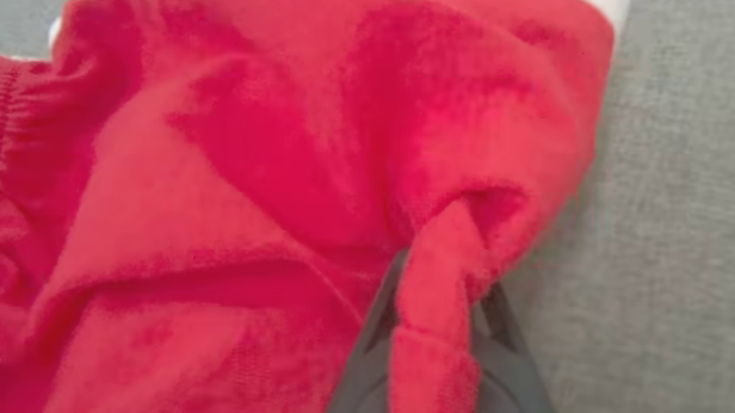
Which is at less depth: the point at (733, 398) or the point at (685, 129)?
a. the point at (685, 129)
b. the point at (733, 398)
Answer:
b
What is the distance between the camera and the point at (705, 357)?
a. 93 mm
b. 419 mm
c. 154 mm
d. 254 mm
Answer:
a
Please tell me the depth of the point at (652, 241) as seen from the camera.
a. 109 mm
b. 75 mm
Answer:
a
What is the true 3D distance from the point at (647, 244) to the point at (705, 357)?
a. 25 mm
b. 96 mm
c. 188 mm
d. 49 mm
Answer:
a
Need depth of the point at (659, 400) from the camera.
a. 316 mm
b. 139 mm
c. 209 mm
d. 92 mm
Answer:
d
